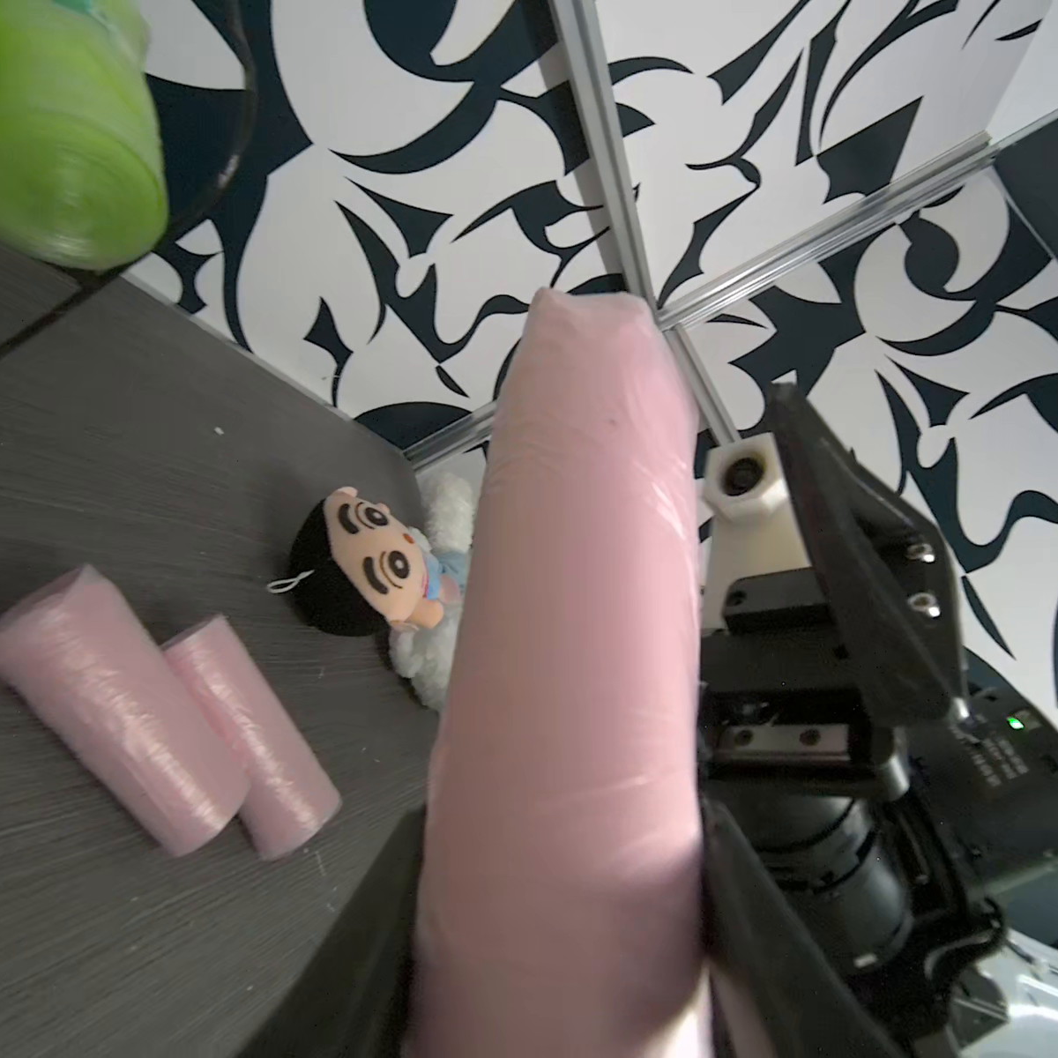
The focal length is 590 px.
(1) Pick the farther one: the pink roll @ (73, 651) or the green roll @ (50, 122).
Solution: The pink roll, I'd say.
(2) If you measured the pink roll @ (73, 651) with a tape, what would you get along its longest side in mm?
Solution: It's 141 mm long.
